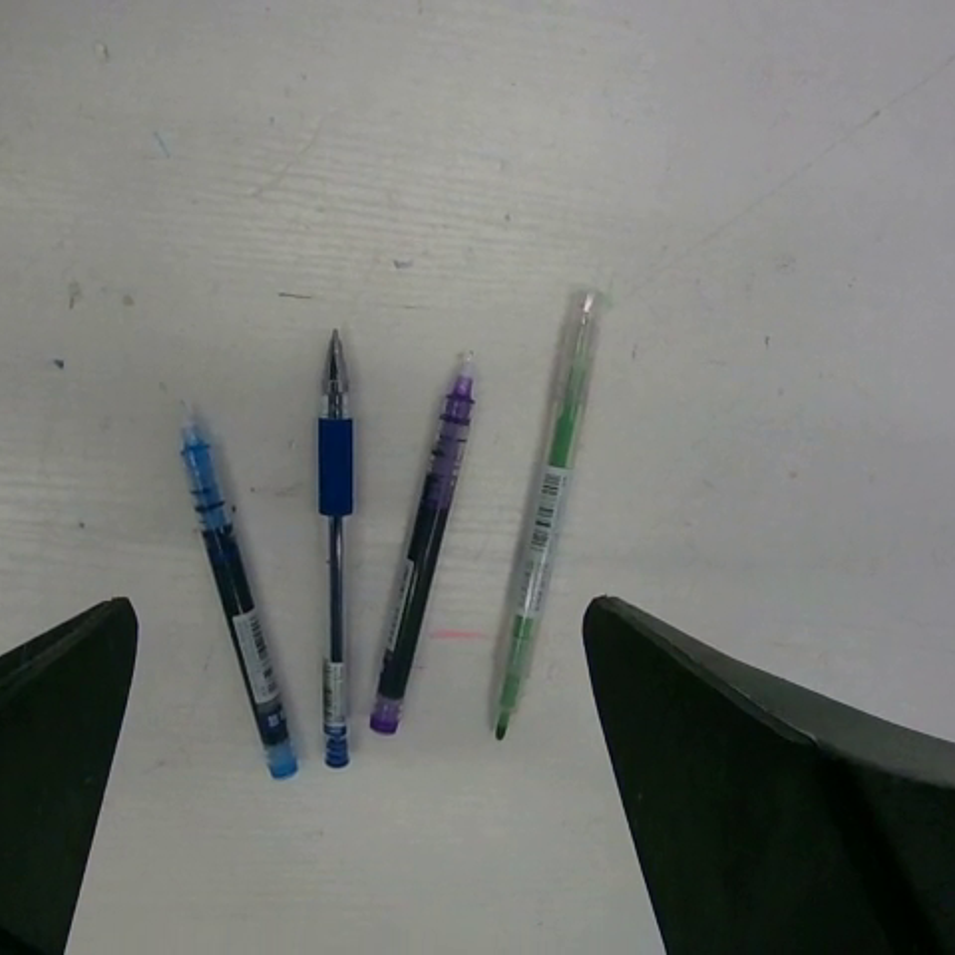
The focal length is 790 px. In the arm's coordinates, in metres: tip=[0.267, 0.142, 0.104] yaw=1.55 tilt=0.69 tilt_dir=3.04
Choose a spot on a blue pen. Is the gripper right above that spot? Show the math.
Blue pen: at (197, 456)
Where the gripper would land: (342, 496)
Error right in the image: about -0.042 m
Error up in the image: about 0.012 m
Image right, in the arm's axes = (cos(yaw), sin(yaw)) = (cos(1.55), sin(1.55)) = (0.021, 1.000)
Image up, in the arm's axes = (-sin(yaw), cos(yaw)) = (-1.000, 0.021)
Move = error right * image right + error up * image up = -0.042 * (0.021, 1.000) + 0.012 * (-1.000, 0.021) = (-0.013, -0.042) m
Target = tip + move = (0.267, 0.142) + (-0.013, -0.042) = (0.254, 0.100) m
Length of the move = sqrt((-0.013)^2 + (-0.042)^2) = 0.044 m
Lined up (within 0.02 m)? 0.044 >= 0.02, so no
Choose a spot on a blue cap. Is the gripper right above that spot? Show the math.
Blue cap: at (281, 761)
Where the gripper would land: (342, 496)
Error right in the image: about -0.020 m
Error up in the image: about -0.086 m
Image right, in the arm's axes = (cos(yaw), sin(yaw)) = (cos(1.55), sin(1.55)) = (0.021, 1.000)
Image up, in the arm's axes = (-sin(yaw), cos(yaw)) = (-1.000, 0.021)
Move = error right * image right + error up * image up = -0.020 * (0.021, 1.000) + (-0.086) * (-1.000, 0.021) = (0.086, -0.022) m
Target = tip + move = (0.267, 0.142) + (0.086, -0.022) = (0.353, 0.120) m
Length of the move = sqrt(0.086^2 + (-0.022)^2) = 0.089 m
Lined up (within 0.02 m)? 0.089 >= 0.02, so no
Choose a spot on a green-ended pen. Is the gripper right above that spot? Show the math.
Green-ended pen: at (538, 546)
Where the gripper would land: (342, 496)
Error right in the image: about 0.060 m
Error up in the image: about -0.017 m
Image right, in the arm's axes = (cos(yaw), sin(yaw)) = (cos(1.55), sin(1.55)) = (0.021, 1.000)
Image up, in the arm's axes = (-sin(yaw), cos(yaw)) = (-1.000, 0.021)
Move = error right * image right + error up * image up = 0.060 * (0.021, 1.000) + (-0.017) * (-1.000, 0.021) = (0.018, 0.060) m
Target = tip + move = (0.267, 0.142) + (0.018, 0.060) = (0.285, 0.202) m
Length of the move = sqrt(0.018^2 + 0.060^2) = 0.063 m
Lined up (within 0.02 m)? 0.063 >= 0.02, so no
